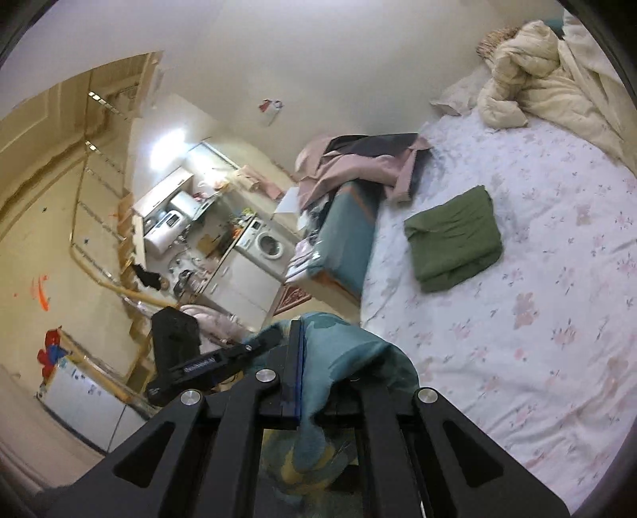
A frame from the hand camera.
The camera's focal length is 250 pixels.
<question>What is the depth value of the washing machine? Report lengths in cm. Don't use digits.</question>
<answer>three hundred eleven centimetres</answer>
